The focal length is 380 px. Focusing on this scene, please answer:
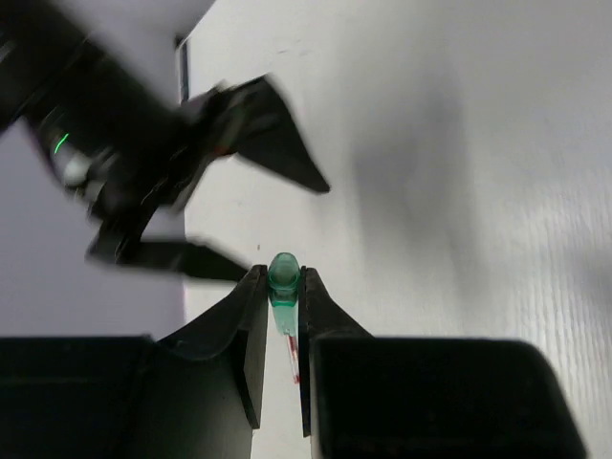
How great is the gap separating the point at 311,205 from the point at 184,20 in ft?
1.684

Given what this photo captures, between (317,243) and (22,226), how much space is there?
1.401 ft

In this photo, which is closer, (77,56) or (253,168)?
(77,56)

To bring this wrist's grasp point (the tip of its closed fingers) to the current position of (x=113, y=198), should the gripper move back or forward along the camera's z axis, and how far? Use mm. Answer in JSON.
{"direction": "forward", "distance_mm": 60}

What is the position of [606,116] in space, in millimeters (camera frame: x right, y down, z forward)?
(174, -66, 209)

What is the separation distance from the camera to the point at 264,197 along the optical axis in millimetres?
460

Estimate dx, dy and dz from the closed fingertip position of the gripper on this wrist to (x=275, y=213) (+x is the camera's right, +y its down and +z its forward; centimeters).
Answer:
(-2.2, -3.9, 29.3)

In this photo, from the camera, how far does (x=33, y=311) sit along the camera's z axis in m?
0.515

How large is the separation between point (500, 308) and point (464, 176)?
0.313 feet

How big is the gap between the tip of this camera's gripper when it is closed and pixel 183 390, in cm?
10.1

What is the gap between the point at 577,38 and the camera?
0.220 metres

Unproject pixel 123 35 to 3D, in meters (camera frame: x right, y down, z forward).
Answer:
(-0.305, -0.344, 0.648)

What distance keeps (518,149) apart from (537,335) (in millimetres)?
119

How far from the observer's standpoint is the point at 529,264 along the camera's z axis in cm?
23.8

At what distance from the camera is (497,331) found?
0.252 metres

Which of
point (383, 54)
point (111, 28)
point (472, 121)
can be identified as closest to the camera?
point (472, 121)

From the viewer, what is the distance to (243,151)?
0.847 ft

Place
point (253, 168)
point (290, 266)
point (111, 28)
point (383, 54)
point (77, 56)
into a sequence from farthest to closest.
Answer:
point (111, 28) → point (253, 168) → point (383, 54) → point (77, 56) → point (290, 266)

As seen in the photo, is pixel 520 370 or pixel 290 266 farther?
pixel 290 266

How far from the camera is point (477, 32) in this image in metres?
0.264

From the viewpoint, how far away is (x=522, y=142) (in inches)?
9.53

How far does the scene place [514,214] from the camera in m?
0.245

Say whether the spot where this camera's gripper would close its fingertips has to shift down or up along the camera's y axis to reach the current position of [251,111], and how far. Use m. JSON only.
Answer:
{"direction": "up", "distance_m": 0.089}

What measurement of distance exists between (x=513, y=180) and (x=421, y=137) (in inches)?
3.15

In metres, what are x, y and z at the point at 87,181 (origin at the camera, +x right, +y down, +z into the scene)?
(-0.119, -0.029, 0.210)

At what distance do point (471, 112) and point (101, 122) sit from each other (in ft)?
0.782

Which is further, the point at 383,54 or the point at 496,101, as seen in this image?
the point at 383,54
